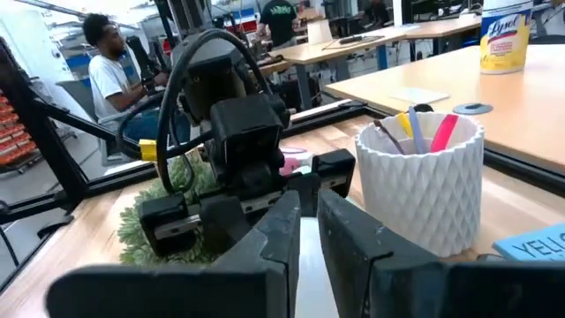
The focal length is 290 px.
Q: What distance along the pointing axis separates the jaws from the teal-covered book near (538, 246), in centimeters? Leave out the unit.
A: 10.1
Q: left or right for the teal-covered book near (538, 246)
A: right
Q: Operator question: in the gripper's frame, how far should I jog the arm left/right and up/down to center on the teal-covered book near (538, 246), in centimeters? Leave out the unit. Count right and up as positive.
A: 20.1, -9.6
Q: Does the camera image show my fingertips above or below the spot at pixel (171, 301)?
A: above
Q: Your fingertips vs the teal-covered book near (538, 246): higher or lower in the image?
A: higher
